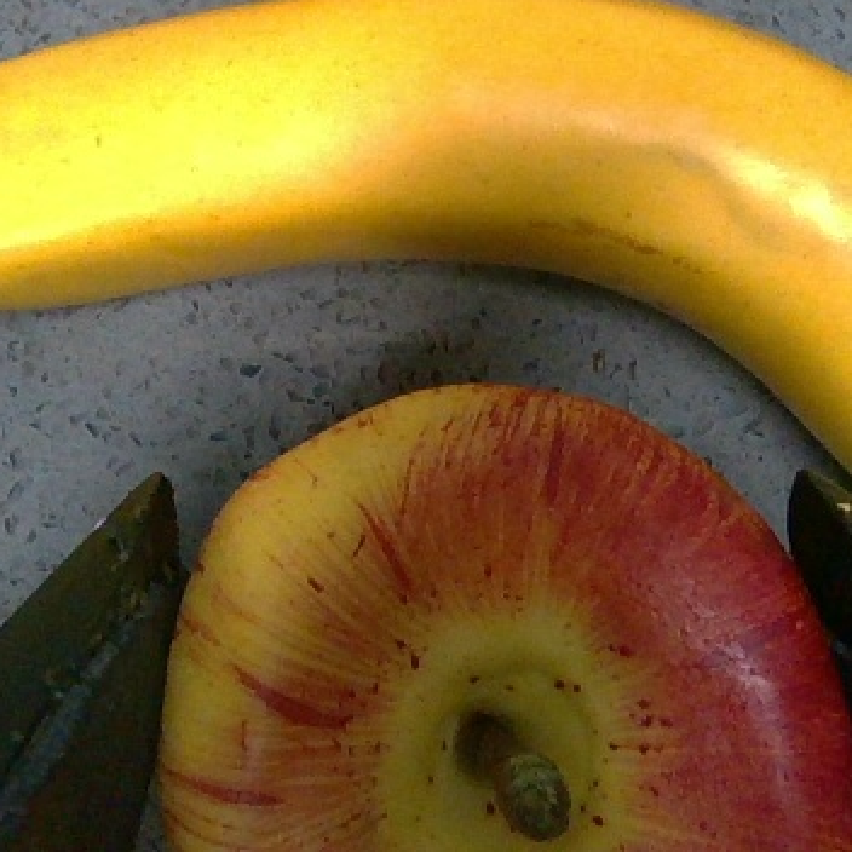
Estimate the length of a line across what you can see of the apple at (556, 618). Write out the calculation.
True span ≈ 5.4 cm
Edges: (177, 618), (819, 618)
Span in the image = 819 − 177 = 642 px
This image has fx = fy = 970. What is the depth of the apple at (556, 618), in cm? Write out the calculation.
Depth = focal length × true span / span in the image = 970 × 5.4 / 642 = 8.2 cm
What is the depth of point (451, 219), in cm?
12.8
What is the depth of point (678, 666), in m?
0.076
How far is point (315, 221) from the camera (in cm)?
13.0
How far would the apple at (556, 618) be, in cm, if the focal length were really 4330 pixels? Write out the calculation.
Depth = focal length × true span / span in the image = 4330 × 5.4 / 642 = 36.4 cm
